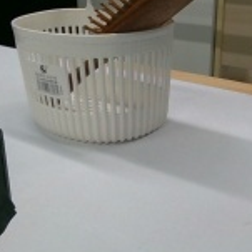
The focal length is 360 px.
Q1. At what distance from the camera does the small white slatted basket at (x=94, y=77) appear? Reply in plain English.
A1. In camera coordinates, the small white slatted basket at (x=94, y=77) has a depth of 30.2 cm.

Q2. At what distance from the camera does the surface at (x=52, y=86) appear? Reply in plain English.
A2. In camera coordinates, the surface at (x=52, y=86) has a depth of 31.7 cm.

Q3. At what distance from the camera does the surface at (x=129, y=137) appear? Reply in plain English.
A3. In camera coordinates, the surface at (x=129, y=137) has a depth of 33.2 cm.

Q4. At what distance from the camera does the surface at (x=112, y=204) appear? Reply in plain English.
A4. In camera coordinates, the surface at (x=112, y=204) has a depth of 25.4 cm.

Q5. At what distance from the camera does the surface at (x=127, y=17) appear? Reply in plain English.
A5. In camera coordinates, the surface at (x=127, y=17) has a depth of 27.5 cm.

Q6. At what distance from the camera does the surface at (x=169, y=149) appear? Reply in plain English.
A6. In camera coordinates, the surface at (x=169, y=149) has a depth of 31.9 cm.

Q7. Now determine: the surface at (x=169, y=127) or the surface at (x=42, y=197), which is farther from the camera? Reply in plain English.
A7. In this photo, of the surface at (x=169, y=127) and the surface at (x=42, y=197), the more distant one is the surface at (x=169, y=127).

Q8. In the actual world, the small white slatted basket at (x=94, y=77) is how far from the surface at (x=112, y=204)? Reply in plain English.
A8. Taking depth into account, the small white slatted basket at (x=94, y=77) and the surface at (x=112, y=204) are 10.7 cm apart.

